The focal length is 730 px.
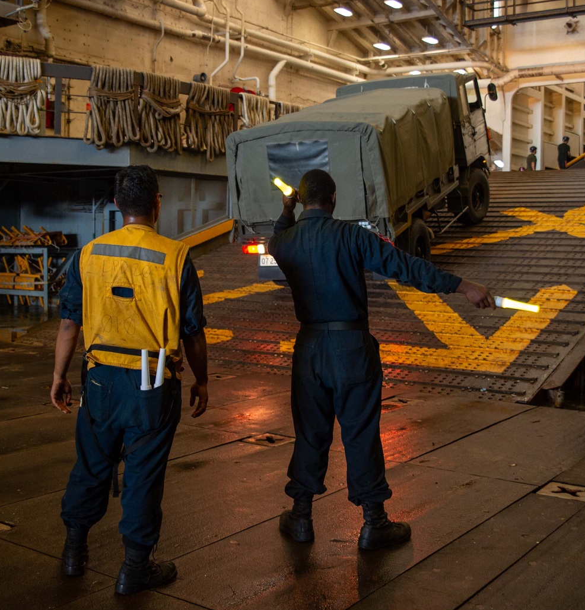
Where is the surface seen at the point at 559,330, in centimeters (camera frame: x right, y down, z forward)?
(293, 28, 806)

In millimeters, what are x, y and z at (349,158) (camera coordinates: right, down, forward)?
(701, -1805, 9079)

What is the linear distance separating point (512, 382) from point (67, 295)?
16.3 feet

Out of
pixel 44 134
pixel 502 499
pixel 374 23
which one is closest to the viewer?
pixel 502 499

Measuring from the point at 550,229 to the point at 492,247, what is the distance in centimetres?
110

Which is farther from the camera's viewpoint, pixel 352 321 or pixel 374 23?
pixel 374 23

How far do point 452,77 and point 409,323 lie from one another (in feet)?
17.0

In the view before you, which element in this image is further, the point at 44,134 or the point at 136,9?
the point at 136,9

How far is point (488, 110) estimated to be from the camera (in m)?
25.2

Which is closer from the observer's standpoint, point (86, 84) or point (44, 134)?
point (44, 134)

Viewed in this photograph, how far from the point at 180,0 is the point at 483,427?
16.4 meters

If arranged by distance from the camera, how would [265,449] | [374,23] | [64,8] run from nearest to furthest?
[265,449] → [64,8] → [374,23]

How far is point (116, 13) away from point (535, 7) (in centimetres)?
1581

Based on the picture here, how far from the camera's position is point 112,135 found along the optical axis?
13286mm

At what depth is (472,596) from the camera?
3067 millimetres

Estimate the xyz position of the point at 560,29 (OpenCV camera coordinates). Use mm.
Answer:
(8759, -9002, 24007)

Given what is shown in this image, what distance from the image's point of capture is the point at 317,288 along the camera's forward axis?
367 centimetres

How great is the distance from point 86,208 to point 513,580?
14765 millimetres

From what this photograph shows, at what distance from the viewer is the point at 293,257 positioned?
12.2 ft

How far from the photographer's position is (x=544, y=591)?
10.1 ft

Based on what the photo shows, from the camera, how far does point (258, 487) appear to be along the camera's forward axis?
14.9 feet

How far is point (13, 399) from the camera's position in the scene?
711 centimetres

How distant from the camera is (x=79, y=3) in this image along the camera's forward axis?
16527 mm
